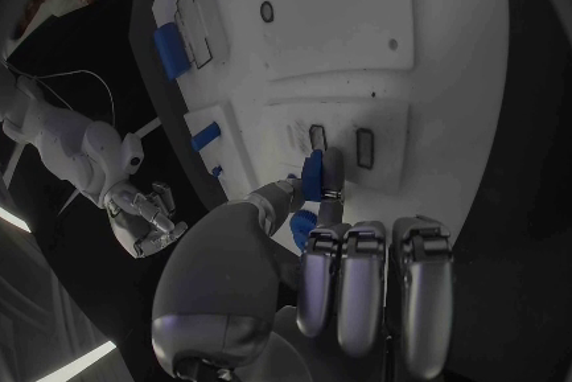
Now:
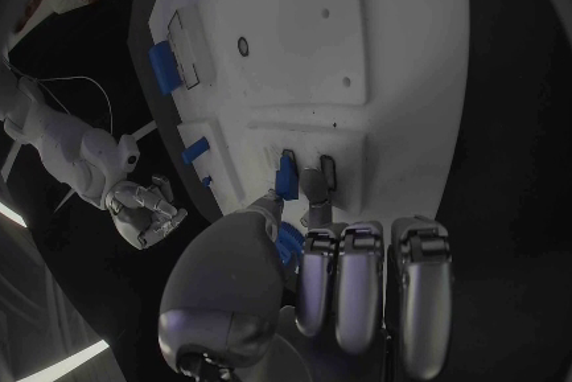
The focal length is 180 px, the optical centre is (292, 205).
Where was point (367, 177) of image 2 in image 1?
[407, 153]
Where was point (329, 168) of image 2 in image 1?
[366, 143]
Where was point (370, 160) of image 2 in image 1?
[412, 134]
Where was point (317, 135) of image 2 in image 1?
[354, 106]
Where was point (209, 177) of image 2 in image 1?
[219, 167]
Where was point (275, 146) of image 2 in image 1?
[301, 122]
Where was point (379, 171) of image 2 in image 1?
[421, 146]
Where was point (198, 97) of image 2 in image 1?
[208, 79]
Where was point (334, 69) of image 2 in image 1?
[378, 31]
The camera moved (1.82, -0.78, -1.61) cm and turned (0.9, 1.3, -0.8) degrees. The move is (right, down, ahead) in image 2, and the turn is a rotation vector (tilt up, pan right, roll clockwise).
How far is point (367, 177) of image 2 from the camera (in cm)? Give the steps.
Same point in image 1: (407, 153)
Lens distortion: too large to triangulate
Depth ≈ 11.2 cm
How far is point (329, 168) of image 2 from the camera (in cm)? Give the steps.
Same point in image 1: (366, 143)
Lens distortion: too large to triangulate
Depth ≈ 11.9 cm
